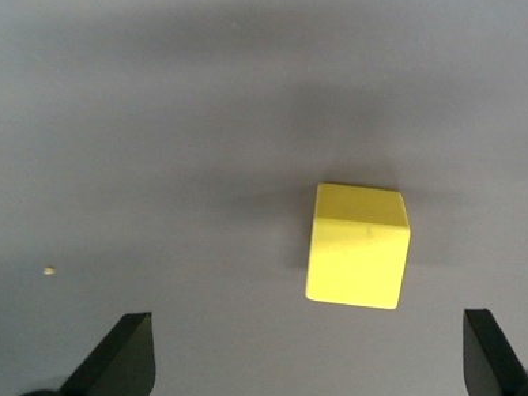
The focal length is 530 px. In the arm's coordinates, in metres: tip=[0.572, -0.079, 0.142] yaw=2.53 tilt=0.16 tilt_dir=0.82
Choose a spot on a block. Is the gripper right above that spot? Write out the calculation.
Block: at (357, 244)
Spot straight below the gripper: (328, 161)
Gap right in the image: about 0.016 m
Gap up in the image: about -0.027 m
Image right, in the arm's axes = (cos(yaw), sin(yaw)) = (cos(2.53), sin(2.53)) = (-0.819, 0.574)
Image up, in the arm's axes = (-sin(yaw), cos(yaw)) = (-0.574, -0.819)
Move = gap right * image right + gap up * image up = 0.016 * (-0.819, 0.574) + (-0.027) * (-0.574, -0.819) = (0.002, 0.031) m
New position = tip + move = (0.572, -0.079) + (0.002, 0.031) = (0.574, -0.048) m
Length of the move = sqrt(0.002^2 + 0.031^2) = 0.031 m
Lined up (within 0.02 m)? 0.031 >= 0.02, so no
